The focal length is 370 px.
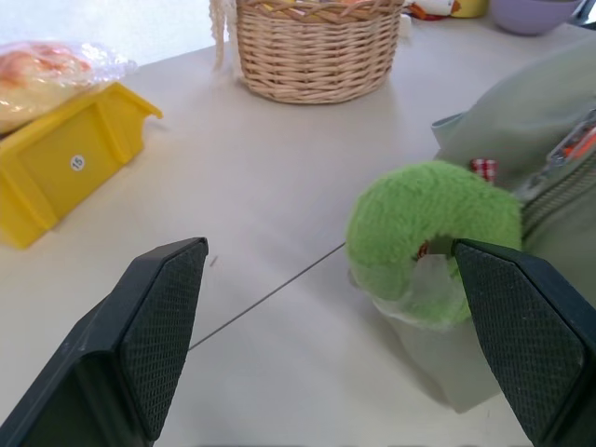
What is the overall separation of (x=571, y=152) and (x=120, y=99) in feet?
1.009

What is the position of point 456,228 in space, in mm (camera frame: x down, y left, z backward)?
(1, -50, -116)

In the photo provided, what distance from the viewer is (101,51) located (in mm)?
288

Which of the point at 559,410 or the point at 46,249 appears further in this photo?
the point at 46,249

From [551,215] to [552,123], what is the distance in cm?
3.3

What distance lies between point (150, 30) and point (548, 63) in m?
0.533

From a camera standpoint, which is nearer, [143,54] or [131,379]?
[131,379]

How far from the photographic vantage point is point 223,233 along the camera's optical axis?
272mm

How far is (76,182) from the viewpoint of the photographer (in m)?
0.289

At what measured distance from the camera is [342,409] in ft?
0.624

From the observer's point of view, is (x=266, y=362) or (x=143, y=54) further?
(x=143, y=54)

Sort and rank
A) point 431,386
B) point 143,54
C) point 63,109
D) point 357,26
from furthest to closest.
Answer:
1. point 143,54
2. point 357,26
3. point 63,109
4. point 431,386

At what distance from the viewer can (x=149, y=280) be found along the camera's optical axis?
0.071 m

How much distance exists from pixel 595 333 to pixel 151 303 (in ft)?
0.252

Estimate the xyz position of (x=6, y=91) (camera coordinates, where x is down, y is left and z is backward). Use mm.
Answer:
(-87, 190, -235)

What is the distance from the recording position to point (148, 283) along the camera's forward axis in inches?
2.76

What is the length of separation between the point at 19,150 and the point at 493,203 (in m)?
0.272

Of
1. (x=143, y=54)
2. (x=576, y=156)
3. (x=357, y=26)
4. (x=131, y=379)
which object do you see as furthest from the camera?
(x=143, y=54)

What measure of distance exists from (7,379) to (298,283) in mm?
173

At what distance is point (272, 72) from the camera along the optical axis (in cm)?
37.2

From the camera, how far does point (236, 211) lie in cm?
28.7

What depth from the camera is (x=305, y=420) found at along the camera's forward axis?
0.614ft

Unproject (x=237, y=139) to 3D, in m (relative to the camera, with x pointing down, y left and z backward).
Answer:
(-0.083, 0.059, -0.353)
